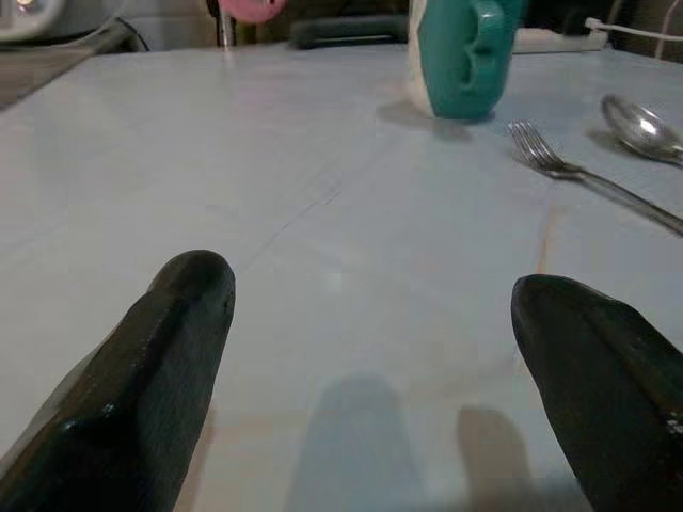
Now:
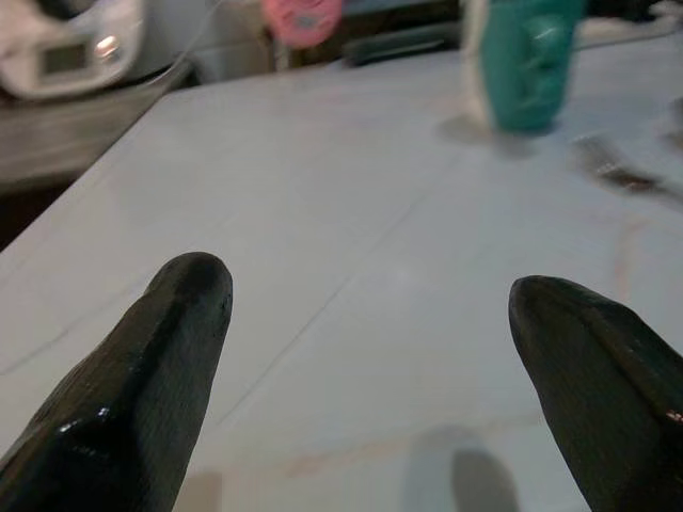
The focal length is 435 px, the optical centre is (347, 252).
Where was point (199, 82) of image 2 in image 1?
[133, 49]
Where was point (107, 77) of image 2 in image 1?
[22, 30]
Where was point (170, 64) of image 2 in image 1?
[100, 25]
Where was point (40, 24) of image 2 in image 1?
out of view
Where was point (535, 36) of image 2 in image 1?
[477, 20]
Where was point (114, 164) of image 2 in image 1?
[21, 120]
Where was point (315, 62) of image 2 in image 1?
[261, 41]
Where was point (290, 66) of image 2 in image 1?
[235, 43]
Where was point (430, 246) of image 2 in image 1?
[360, 219]
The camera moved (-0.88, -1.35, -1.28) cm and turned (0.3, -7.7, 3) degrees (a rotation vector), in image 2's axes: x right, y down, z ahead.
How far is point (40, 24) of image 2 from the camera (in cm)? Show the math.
In image 1: out of view, so can't triangulate
Depth ≈ 78.5 cm
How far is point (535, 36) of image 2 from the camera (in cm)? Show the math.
In image 1: (477, 20)
Lens distortion: small
Corrected for the turn = (477, 20) rotated by (-0.3, 7.7, -3) degrees = (530, 3)
Disparity in y = 3 - 36 = -33 px
Pixels from centre = 3 - 252 = -249 px
Depth = (focal length · move down - pixels from centre · move ahead) / disparity = (435 · (-1.35) - (-249) · (-1.28)) / (-33) = (-587.25 - 318.72) / (-33) = -905.97 / (-33) = 27.5 cm
